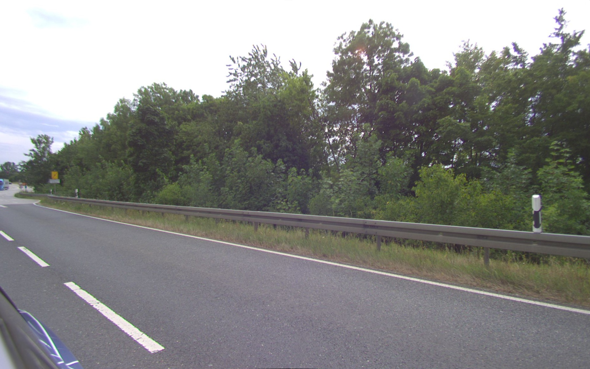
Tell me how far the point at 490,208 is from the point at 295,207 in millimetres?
6164

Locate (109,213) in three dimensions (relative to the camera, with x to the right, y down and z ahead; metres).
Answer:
(-9.19, 1.49, 15.59)

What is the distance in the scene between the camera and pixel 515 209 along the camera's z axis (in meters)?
7.25

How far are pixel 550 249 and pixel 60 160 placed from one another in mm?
76520

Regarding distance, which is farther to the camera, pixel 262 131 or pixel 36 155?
pixel 36 155

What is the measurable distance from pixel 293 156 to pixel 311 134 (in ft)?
9.65

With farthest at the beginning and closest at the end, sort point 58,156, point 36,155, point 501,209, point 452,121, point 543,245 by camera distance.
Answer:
point 58,156 > point 36,155 > point 452,121 > point 501,209 > point 543,245

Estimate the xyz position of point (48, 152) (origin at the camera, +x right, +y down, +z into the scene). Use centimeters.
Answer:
(-4469, -550, 5659)

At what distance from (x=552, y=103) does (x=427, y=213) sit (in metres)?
9.42

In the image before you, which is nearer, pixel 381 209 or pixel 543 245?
pixel 543 245

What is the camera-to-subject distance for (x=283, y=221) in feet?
26.1

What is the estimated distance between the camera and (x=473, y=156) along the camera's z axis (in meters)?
16.6

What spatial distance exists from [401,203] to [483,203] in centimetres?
196

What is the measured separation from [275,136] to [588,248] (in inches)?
582

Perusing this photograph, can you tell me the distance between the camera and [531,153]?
1141 cm

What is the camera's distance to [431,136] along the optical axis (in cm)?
1382

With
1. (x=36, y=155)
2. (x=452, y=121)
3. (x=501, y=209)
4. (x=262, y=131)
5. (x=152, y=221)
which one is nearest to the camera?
(x=501, y=209)

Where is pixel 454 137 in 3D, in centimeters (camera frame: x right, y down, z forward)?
(686, -186, 1282)

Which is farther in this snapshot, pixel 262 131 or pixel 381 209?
pixel 262 131

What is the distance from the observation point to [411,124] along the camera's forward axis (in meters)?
14.8

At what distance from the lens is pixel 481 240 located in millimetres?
5003

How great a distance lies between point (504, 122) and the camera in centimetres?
1279

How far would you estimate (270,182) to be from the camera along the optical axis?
1266cm
